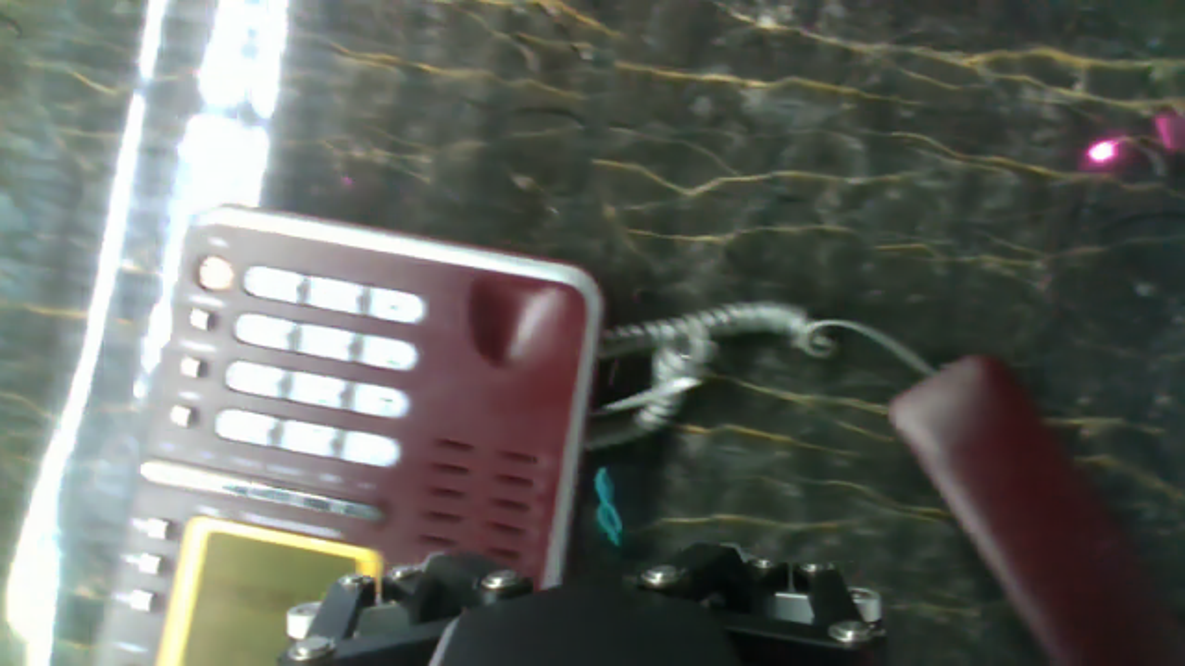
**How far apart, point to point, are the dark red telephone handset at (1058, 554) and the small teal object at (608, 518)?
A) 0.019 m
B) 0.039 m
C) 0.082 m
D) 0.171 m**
D

